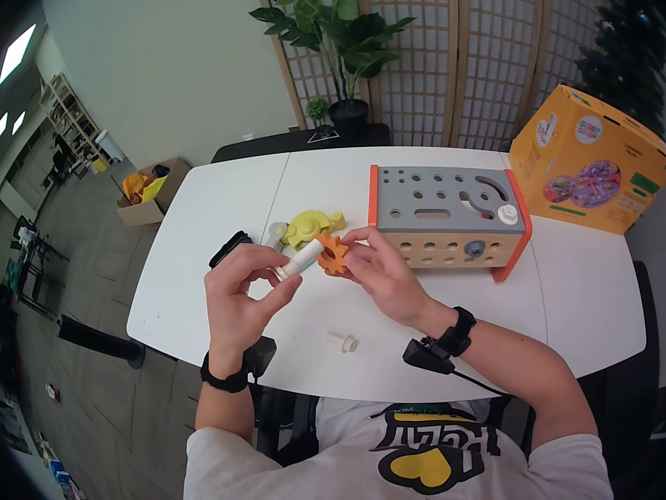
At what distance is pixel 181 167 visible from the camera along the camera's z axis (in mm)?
1593

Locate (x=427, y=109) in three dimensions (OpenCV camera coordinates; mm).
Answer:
(465, -700, 1077)

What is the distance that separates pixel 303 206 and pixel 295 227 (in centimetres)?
10.8

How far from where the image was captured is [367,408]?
0.403 metres

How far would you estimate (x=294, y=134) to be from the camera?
1.362 meters

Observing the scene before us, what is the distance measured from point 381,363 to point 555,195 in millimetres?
503

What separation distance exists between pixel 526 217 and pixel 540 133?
0.239 metres

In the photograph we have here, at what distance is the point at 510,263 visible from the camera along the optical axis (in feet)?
1.167

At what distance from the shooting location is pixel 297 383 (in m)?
0.423

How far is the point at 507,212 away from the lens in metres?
0.301

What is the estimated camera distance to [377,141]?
46.83 inches

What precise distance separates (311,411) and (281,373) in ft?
0.784

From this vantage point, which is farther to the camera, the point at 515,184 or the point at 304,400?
the point at 304,400

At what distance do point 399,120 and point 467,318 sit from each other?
1.203 meters

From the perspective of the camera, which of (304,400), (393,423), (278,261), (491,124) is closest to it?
(278,261)

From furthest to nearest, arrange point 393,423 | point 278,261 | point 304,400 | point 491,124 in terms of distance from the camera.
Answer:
1. point 491,124
2. point 304,400
3. point 393,423
4. point 278,261

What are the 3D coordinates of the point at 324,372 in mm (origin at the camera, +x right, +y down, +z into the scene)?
(-16, 217, 417)

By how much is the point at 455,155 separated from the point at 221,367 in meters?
0.694

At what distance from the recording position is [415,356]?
0.972ft

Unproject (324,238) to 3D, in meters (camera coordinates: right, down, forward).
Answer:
(-0.009, -0.013, 0.289)

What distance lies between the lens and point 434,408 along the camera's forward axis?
1.198 ft

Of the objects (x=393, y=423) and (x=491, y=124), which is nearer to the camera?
(x=393, y=423)

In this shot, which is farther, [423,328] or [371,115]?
[371,115]
